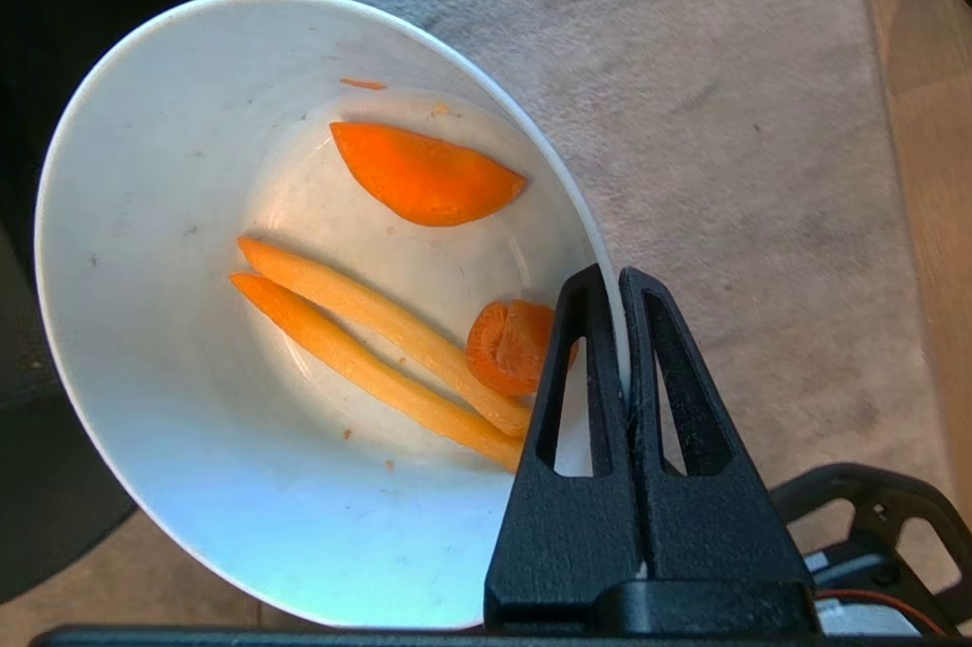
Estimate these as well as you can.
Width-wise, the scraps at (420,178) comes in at 0.8 in.
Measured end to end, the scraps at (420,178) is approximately 1.6 in.
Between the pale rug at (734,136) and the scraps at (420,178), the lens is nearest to the scraps.
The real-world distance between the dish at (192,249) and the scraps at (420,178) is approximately 2.3 in.
